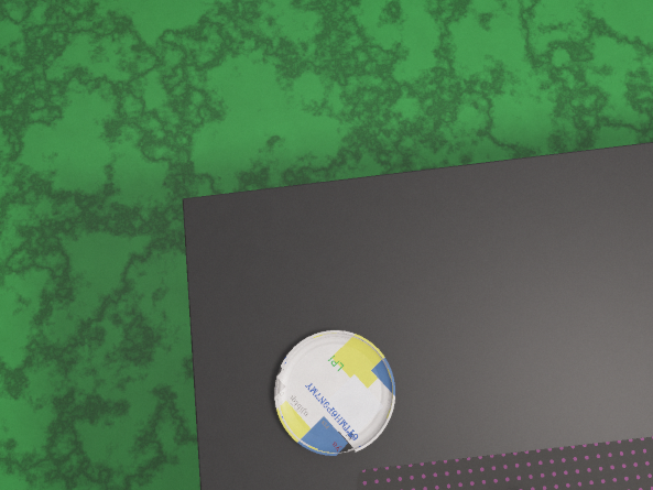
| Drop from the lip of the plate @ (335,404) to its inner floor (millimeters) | 7 |
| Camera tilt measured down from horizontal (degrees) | 79 |
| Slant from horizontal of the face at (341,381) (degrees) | 0 |
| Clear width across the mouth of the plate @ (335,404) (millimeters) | 125 |
